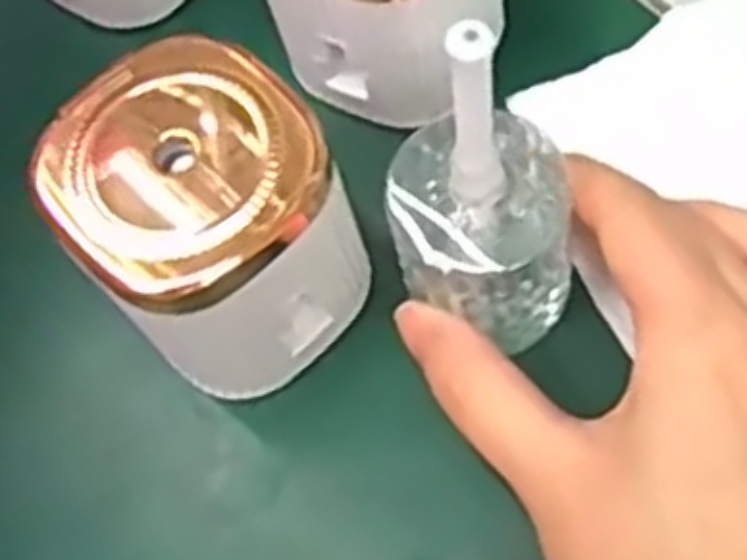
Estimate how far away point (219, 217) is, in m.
0.254
